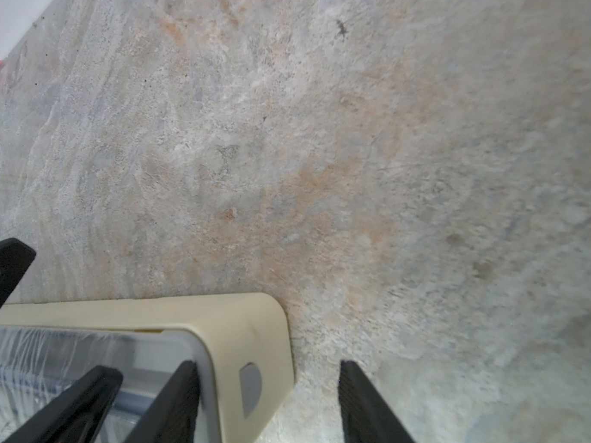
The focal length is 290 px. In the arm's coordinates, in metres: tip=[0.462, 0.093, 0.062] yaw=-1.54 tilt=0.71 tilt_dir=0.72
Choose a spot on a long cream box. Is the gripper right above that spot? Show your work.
Long cream box: at (239, 316)
Going straight down, the gripper lands at: (327, 331)
Gap right in the picture ≈ -0.026 m
Gap up in the picture ≈ 0.012 m
Picture right, in the arm's axes = (cos(yaw), sin(yaw)) = (cos(-1.54), sin(-1.54)) = (0.031, -1.000)
Picture up, in the arm's axes = (-sin(yaw), cos(yaw)) = (1.000, 0.031)
Move = gap right × picture right + gap up × picture up = -0.026 × (0.031, -1.000) + 0.012 × (1.000, 0.031) = (0.011, 0.026) m
Goal = tip + move = (0.462, 0.093) + (0.011, 0.026) = (0.473, 0.119) m
Length of the move = √(0.011² + 0.026²) = 0.028 m
Lined up (within 0.02 m)? 0.028 ≥ 0.02, so no
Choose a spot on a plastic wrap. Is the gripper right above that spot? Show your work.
Plastic wrap: at (35, 355)
Going straight down, the gripper lands at: (327, 331)
Gap right in the picture ≈ -0.136 m
Gap up in the picture ≈ -0.016 m
Picture right, in the arm's axes = (cos(yaw), sin(yaw)) = (cos(-1.54), sin(-1.54)) = (0.031, -1.000)
Picture up, in the arm's axes = (-sin(yaw), cos(yaw)) = (1.000, 0.031)
Move = gap right × picture right + gap up × picture up = -0.136 × (0.031, -1.000) + (-0.016) × (1.000, 0.031) = (-0.020, 0.136) m
Goal = tip + move = (0.462, 0.093) + (-0.020, 0.136) = (0.442, 0.229) m
Length of the move = √((-0.020)² + 0.136²) = 0.137 m
Lined up (within 0.02 m)? 0.137 ≥ 0.02, so no
